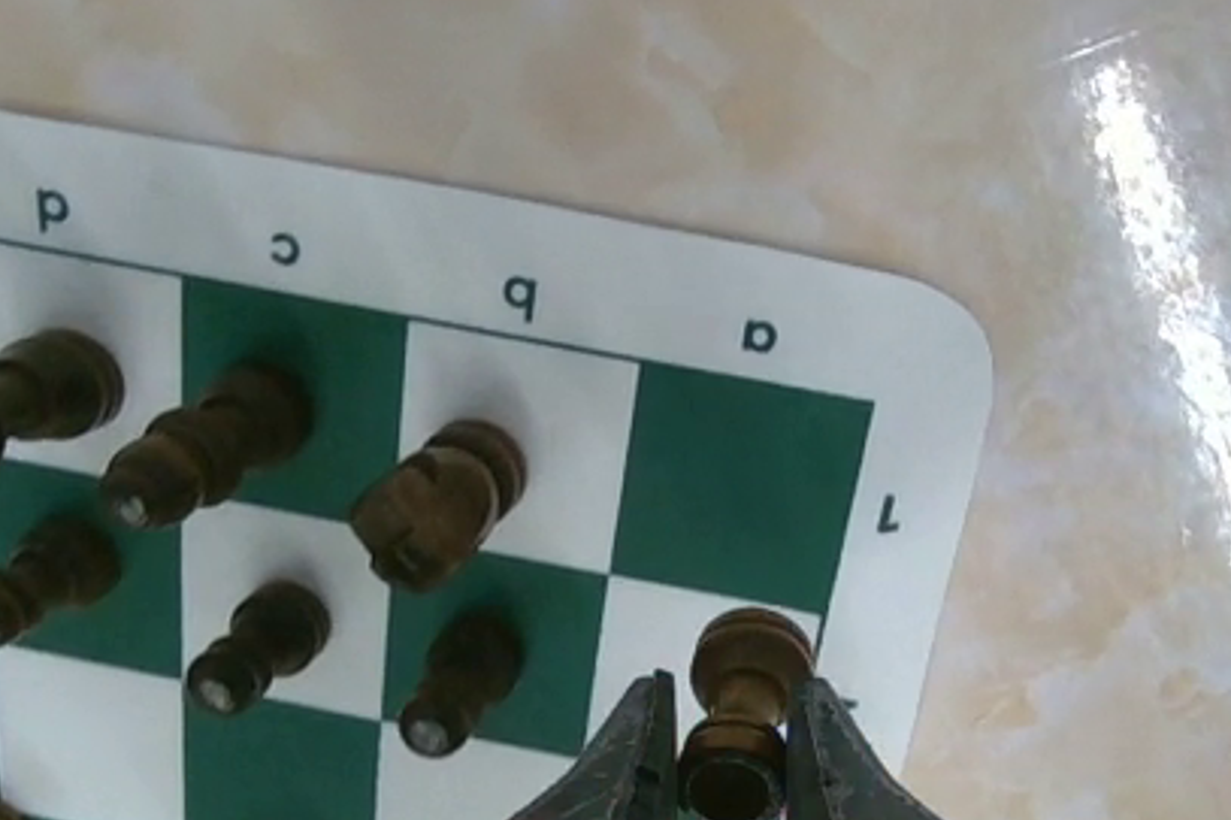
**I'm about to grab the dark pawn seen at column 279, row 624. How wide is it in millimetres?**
about 12 mm

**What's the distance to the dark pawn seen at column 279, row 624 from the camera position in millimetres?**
about 197 mm

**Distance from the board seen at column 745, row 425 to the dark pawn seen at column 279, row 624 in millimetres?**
about 85 mm

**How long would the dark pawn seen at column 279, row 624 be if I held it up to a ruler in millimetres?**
about 27 mm

